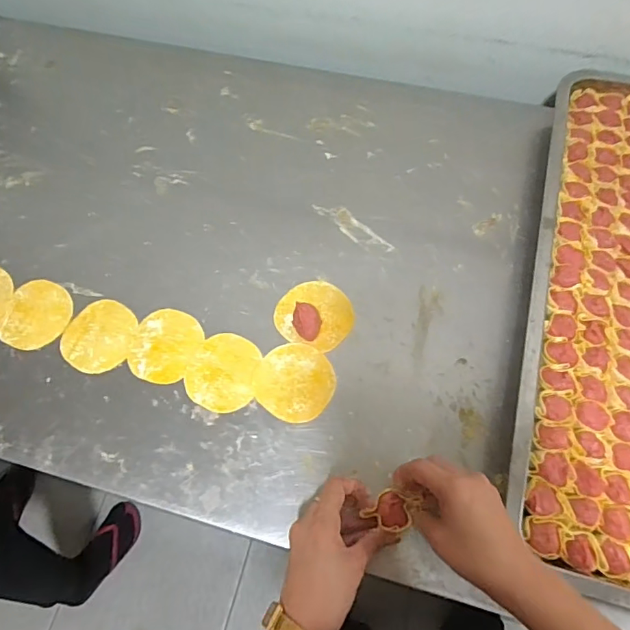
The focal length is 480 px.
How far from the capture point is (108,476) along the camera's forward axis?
1.542 ft

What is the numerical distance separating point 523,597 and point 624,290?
331mm

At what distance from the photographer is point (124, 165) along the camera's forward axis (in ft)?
2.06

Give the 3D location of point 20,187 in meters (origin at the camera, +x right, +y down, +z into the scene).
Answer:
(-0.378, -0.164, 0.616)

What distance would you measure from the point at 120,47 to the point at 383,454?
0.69m

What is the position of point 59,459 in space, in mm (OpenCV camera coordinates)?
(-256, 145, 482)

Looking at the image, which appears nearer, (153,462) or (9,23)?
(153,462)

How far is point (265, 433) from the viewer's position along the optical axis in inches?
19.02

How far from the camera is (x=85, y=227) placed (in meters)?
0.59

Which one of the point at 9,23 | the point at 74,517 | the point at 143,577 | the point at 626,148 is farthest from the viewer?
the point at 74,517

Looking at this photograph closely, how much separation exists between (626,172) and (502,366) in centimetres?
27.8

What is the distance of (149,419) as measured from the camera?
1.619 feet

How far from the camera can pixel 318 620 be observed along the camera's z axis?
0.36m

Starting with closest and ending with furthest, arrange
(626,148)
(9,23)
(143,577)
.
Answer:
(626,148) < (9,23) < (143,577)

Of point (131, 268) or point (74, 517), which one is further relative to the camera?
point (74, 517)

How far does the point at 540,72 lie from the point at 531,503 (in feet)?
1.79

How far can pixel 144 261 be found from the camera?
0.57 meters

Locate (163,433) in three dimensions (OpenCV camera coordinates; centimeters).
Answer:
(-15.4, 12.0, 48.8)

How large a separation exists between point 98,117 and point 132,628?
1.06 metres

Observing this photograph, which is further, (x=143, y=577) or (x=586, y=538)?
(x=143, y=577)

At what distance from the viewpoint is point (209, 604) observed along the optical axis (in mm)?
1062

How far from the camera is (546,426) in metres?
0.45

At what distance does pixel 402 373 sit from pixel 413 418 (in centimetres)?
4.8
